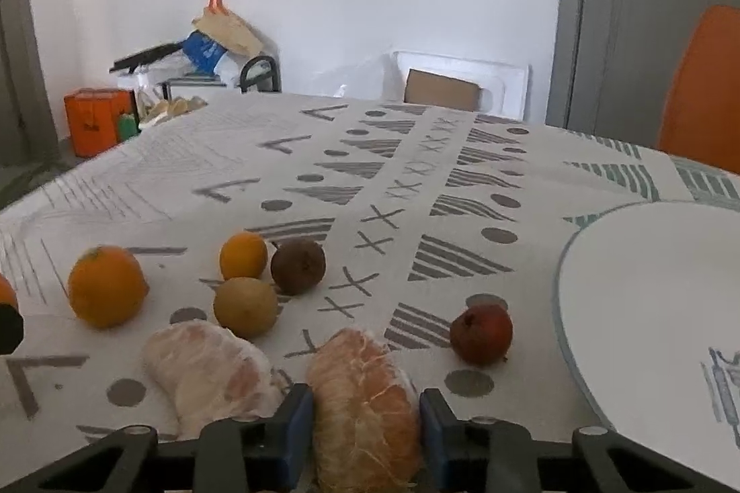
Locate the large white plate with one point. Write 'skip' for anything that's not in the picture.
(656, 271)

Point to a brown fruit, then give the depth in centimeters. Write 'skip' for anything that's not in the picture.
(298, 265), 22.8 cm

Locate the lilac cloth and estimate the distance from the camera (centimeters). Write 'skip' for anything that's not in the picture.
skip

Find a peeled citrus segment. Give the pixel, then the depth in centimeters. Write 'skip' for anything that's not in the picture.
(365, 405), 12.6 cm

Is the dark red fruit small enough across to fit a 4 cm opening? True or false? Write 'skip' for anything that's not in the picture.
true

